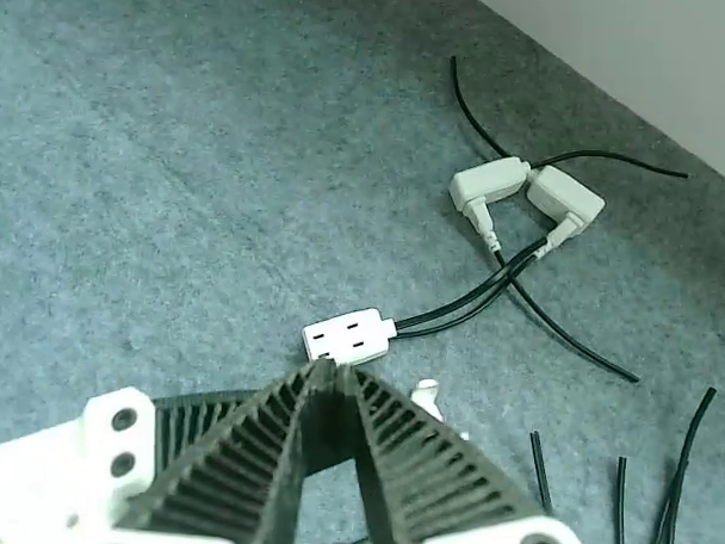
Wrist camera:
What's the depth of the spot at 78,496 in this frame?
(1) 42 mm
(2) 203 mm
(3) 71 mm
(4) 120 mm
4
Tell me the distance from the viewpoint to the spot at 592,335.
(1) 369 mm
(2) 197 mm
1
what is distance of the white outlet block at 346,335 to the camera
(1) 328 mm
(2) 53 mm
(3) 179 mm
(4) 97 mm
1
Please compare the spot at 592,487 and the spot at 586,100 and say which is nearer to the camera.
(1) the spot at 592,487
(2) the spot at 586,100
1
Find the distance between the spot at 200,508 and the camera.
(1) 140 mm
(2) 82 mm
2
